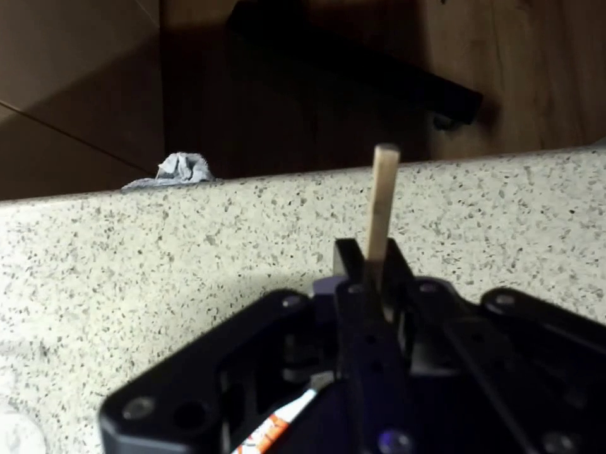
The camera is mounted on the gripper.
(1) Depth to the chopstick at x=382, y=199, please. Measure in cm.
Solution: 14.6 centimeters
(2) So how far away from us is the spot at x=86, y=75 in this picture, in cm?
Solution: 83.6 centimeters
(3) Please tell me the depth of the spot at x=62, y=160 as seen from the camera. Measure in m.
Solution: 0.747 meters
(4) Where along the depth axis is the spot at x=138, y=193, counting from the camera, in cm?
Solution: 35.5 centimeters
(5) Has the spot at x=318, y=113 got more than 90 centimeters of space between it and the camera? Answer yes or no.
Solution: yes
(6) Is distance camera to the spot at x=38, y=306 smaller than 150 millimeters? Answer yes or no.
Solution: no
